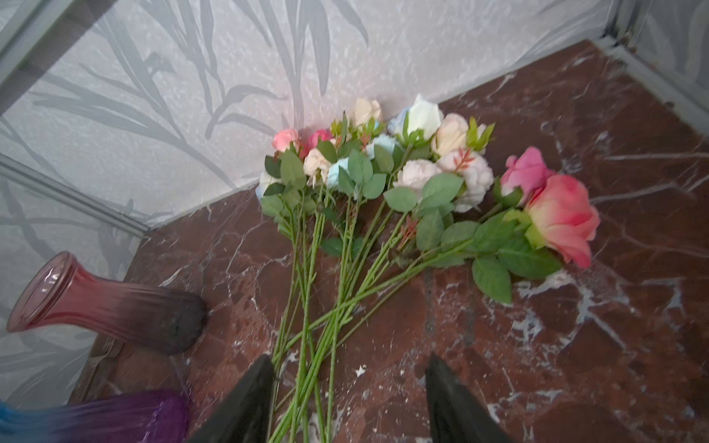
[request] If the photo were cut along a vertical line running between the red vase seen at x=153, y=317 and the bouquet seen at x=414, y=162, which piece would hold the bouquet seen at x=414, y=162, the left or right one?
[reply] right
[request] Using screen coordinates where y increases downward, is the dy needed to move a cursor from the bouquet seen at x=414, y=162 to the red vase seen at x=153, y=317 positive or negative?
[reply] positive
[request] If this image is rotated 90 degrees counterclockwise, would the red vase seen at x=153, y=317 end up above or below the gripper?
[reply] below
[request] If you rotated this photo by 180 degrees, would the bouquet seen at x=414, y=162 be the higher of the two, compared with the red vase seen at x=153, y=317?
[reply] no
